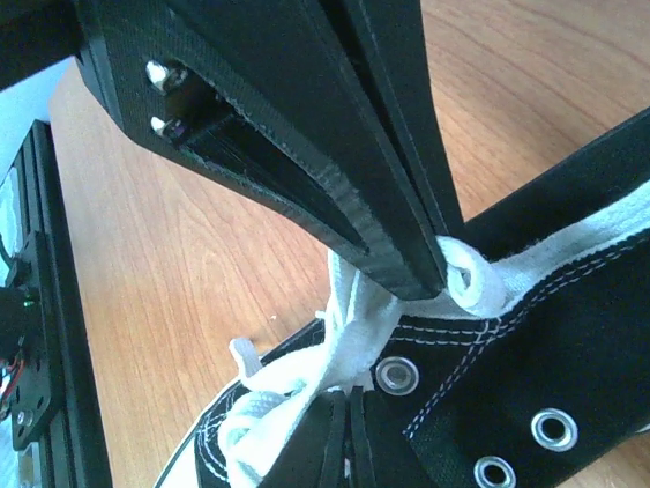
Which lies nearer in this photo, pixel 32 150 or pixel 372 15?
pixel 372 15

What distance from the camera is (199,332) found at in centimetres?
24.1

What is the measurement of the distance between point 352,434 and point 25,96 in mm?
645

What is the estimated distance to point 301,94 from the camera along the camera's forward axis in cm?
6.5

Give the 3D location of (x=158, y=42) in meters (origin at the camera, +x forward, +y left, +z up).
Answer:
(0.063, 0.023, 0.028)

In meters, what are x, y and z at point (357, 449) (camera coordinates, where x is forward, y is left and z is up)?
(0.067, -0.005, -0.031)

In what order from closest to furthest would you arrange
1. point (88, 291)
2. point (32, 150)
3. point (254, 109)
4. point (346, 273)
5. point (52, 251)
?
point (254, 109) → point (346, 273) → point (88, 291) → point (52, 251) → point (32, 150)

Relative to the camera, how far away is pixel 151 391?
0.257 metres

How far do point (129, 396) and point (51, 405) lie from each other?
0.099 metres

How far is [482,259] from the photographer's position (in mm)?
81

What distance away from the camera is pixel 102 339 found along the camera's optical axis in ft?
1.020

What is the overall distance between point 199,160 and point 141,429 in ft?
0.696

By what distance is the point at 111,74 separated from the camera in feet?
0.264

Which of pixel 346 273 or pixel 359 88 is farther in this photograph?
pixel 346 273

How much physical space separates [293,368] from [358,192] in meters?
0.049

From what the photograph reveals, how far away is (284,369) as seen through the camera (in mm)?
106

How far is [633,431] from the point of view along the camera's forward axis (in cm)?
8.8

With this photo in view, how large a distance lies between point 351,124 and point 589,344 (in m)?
0.068

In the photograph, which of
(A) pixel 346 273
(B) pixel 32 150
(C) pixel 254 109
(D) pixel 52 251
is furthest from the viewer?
(B) pixel 32 150

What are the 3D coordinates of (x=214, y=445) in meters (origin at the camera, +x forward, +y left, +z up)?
(0.160, 0.039, -0.072)

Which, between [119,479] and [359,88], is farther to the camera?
[119,479]

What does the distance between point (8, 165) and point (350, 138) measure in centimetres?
68.8

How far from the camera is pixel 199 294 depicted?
9.82 inches
